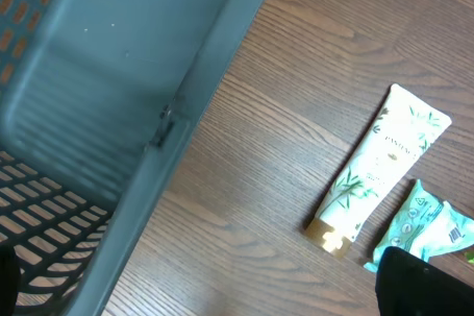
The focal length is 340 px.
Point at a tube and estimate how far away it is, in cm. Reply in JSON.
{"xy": [410, 124], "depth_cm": 39.0}
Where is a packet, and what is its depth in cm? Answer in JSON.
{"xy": [431, 229], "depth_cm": 36.6}
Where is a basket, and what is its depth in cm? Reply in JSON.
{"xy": [44, 61], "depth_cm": 46.4}
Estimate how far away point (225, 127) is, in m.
0.434
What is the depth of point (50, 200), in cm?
37.7
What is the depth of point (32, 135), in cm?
46.2
